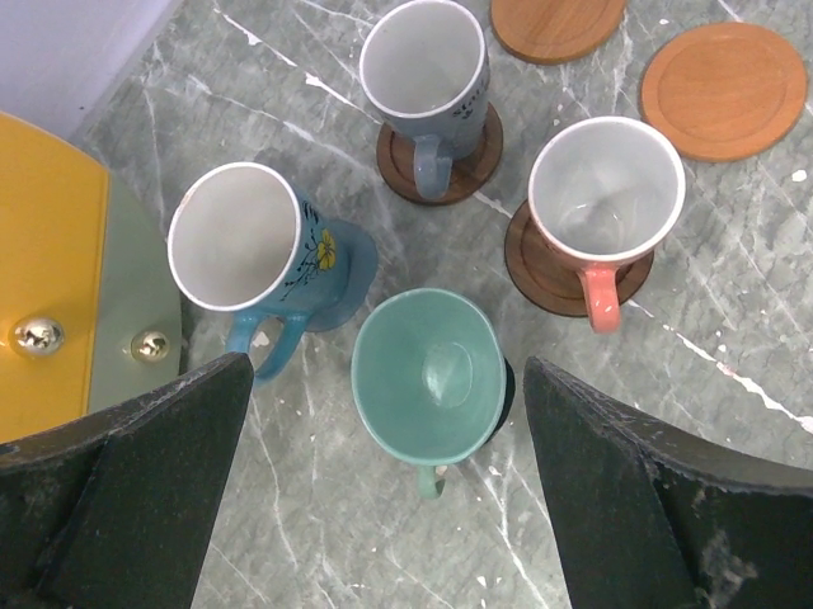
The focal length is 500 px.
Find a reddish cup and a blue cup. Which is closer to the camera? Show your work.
Reddish cup: at (607, 178), depth ≈ 27.7 cm
Blue cup: at (255, 254), depth ≈ 31.9 cm
Comparison: 27.7 < 31.9
Answer: reddish cup
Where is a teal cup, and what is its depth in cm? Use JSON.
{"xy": [427, 371], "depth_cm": 32.7}
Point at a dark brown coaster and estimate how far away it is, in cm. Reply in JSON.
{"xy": [473, 170], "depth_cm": 33.7}
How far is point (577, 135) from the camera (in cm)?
23.8
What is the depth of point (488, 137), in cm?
33.8
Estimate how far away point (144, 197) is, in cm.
41.9
